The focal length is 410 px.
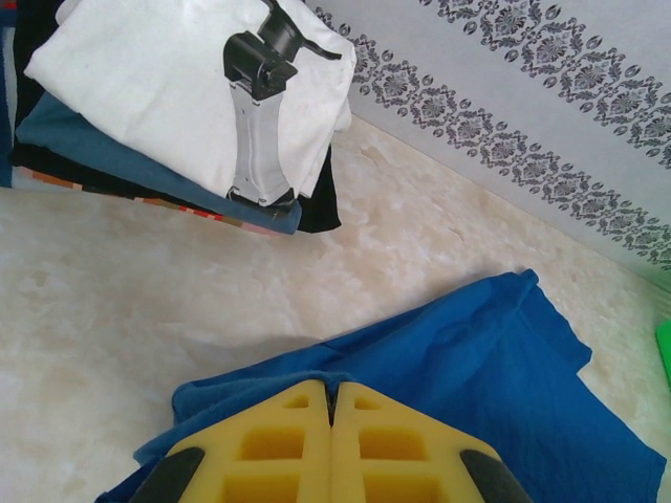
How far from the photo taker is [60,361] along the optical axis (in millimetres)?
308

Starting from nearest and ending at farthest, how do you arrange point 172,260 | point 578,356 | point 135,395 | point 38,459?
point 38,459 < point 135,395 < point 172,260 < point 578,356

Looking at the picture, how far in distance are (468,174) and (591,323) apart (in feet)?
0.941

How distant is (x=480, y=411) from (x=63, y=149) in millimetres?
458

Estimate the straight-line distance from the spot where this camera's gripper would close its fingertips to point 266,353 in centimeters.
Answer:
29.6

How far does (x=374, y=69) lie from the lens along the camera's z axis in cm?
51.9

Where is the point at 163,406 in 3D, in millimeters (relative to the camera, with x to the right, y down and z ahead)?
(-131, 120, 324)

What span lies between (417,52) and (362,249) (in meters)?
0.246

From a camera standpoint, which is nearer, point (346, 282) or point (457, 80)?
point (346, 282)

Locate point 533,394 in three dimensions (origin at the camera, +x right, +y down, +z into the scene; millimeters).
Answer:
(245, 167, 490)

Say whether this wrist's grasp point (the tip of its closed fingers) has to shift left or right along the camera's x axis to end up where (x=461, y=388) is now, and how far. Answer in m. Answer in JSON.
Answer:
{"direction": "right", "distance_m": 0.142}

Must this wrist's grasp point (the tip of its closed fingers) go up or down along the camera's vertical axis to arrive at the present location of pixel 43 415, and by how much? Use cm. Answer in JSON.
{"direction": "down", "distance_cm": 8.0}

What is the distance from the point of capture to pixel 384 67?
0.514 metres

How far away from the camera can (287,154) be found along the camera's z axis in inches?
13.91

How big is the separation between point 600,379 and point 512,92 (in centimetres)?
40.2

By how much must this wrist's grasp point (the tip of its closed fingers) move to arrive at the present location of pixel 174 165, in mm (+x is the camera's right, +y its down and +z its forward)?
(-120, -104, 225)

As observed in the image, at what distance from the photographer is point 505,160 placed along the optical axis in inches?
23.16

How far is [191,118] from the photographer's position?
31.8 cm

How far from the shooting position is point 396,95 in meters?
0.541

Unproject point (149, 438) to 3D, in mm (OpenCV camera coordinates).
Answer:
(-136, 140, 311)

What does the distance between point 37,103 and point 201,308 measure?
8.01 inches

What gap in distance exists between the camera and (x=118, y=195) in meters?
0.351

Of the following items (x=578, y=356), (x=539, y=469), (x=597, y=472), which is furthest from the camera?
(x=578, y=356)

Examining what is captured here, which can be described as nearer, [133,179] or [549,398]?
[133,179]

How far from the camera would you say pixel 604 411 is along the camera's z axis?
529mm

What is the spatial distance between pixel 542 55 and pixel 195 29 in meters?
0.377

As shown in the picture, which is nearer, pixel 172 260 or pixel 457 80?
pixel 172 260
